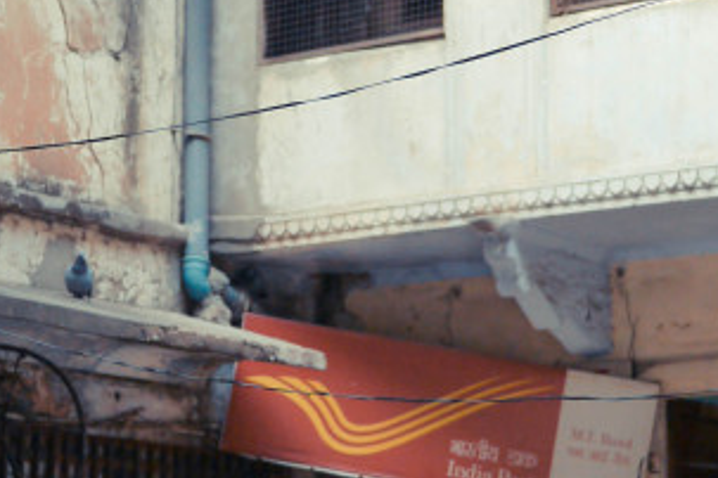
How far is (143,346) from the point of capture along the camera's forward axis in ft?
31.4

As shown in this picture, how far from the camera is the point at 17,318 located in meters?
8.30

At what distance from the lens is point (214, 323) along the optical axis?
33.3ft

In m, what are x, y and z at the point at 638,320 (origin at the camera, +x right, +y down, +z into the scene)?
(1.59, 0.46, 10.47)

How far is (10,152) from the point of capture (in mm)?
9548

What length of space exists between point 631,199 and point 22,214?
10.1 feet

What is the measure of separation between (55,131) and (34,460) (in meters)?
1.72

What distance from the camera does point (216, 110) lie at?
35.5 feet

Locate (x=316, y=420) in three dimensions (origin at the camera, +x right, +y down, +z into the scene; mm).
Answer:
(-231, 985, 10080)

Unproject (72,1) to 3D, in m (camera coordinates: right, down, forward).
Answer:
(-1.53, -1.28, 10.05)

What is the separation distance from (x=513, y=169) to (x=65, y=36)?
98.0 inches

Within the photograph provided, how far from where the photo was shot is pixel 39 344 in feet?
30.2

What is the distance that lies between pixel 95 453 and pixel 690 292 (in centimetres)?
339

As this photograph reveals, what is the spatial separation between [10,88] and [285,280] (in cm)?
230

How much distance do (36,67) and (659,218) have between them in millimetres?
3349

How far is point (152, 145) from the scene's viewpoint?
10.5 m

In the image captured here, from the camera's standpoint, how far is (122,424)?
10125 millimetres

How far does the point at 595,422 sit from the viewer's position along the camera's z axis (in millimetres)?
10166
